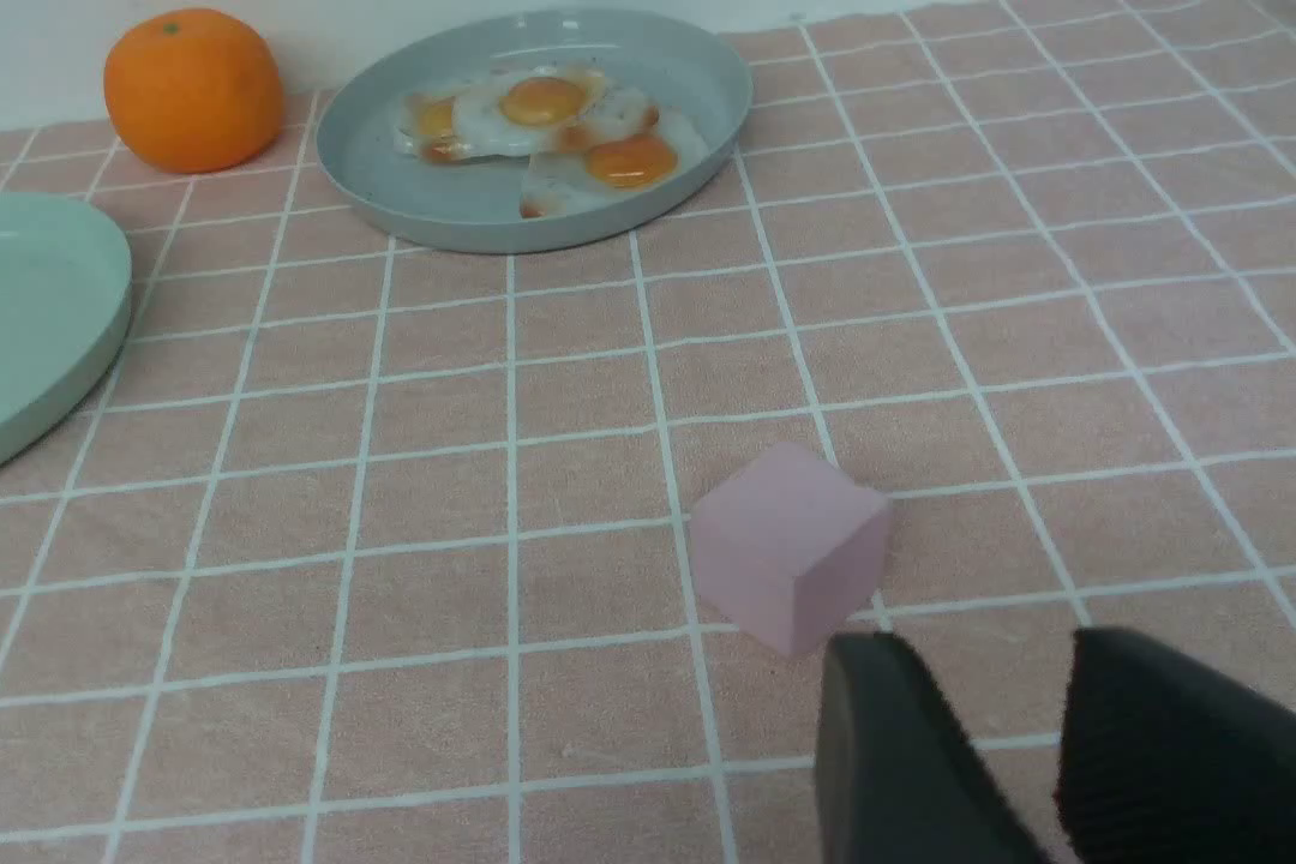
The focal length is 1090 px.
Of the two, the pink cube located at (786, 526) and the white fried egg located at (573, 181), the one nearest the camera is the pink cube.
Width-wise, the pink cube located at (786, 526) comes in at 50 mm.
